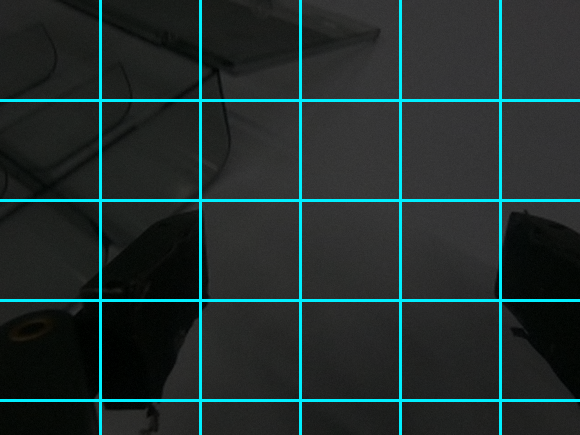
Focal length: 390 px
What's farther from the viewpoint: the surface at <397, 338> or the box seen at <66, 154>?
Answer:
the box seen at <66, 154>
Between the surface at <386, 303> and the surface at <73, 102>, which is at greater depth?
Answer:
the surface at <73, 102>
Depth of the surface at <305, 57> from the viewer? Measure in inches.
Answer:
about 8.4in
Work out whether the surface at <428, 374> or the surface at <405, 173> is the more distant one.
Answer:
the surface at <405, 173>
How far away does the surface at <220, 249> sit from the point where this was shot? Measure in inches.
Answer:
about 5.7in
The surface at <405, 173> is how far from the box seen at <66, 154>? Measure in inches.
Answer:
about 5.7in
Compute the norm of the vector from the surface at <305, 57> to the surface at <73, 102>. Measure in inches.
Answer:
about 4.7in
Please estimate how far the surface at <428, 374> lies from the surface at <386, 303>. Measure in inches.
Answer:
about 1.0in
